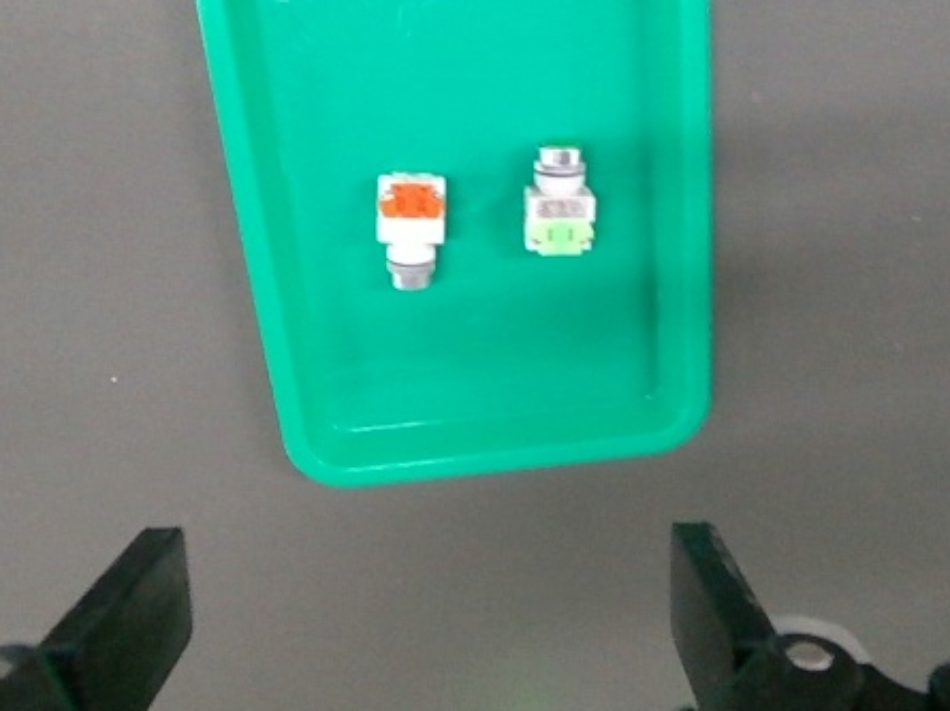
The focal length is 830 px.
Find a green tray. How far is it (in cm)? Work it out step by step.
Position in the image: (248, 154)
Endpoints: (236, 210), (711, 161)
Span in the image = √((711 - 236)² + (210 - 161)²) = 478 px
Actual span ≈ 26.6 cm
Distance = focal length · actual span / span in the image = 830 · 26.6 / 478 = 46.2 cm
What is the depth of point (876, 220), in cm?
50.9
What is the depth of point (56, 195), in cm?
47.7
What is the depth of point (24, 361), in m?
0.510
